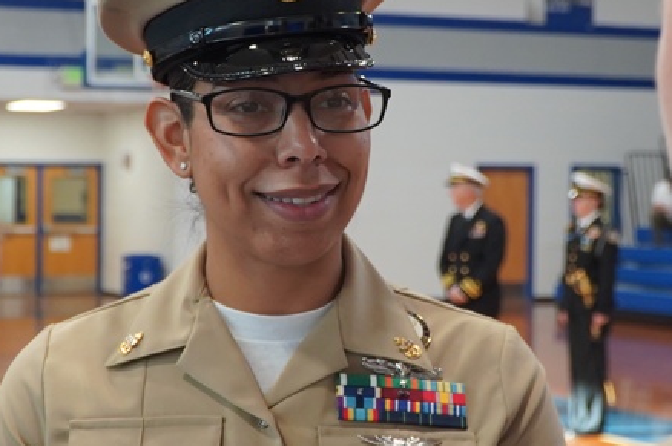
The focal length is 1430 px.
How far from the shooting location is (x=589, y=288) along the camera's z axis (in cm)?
896

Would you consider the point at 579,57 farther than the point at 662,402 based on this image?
Yes

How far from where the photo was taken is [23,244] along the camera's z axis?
65.1 ft

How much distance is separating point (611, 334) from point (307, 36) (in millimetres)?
14633

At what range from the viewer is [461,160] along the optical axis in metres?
19.2

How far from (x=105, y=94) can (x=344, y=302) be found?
1605 centimetres

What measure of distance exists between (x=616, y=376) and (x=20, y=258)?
10.5 meters

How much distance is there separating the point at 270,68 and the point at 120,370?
41cm

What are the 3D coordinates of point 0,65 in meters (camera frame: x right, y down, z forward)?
(-4.02, -1.90, 17.28)

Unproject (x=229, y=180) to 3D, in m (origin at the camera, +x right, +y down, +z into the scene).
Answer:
(-0.13, -0.05, 1.79)

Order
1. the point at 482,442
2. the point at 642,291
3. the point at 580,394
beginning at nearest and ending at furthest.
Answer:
the point at 482,442, the point at 580,394, the point at 642,291

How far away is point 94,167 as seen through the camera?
20036 mm

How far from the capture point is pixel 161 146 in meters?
1.96

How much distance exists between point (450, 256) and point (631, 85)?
35.5ft

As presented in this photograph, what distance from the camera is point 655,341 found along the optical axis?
15.1 m

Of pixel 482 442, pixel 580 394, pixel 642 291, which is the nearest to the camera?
pixel 482 442

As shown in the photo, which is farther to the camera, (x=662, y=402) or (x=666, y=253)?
(x=666, y=253)

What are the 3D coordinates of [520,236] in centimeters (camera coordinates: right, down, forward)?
(257, 19, 1981)

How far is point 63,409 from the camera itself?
171 cm

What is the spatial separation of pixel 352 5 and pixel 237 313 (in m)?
0.43

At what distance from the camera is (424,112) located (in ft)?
62.4

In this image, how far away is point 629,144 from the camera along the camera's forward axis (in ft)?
66.2

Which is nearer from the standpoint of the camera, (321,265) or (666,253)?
(321,265)
